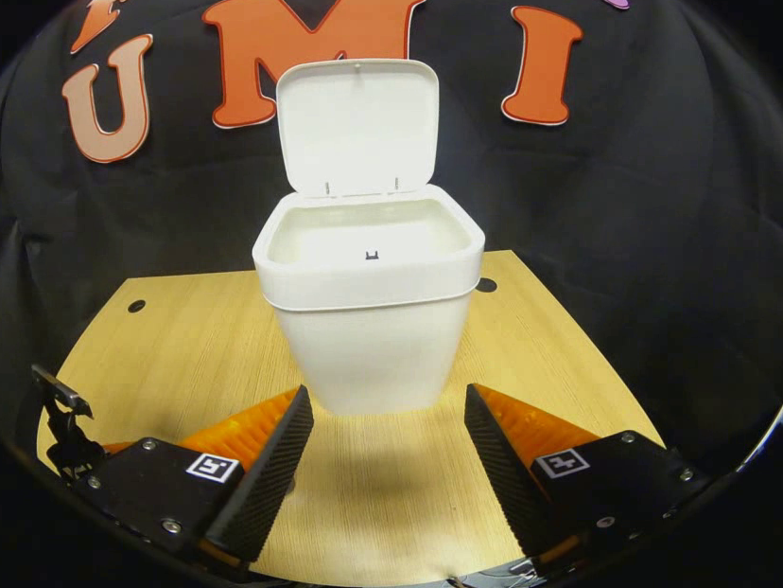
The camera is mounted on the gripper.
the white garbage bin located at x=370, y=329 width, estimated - 198 millimetres.
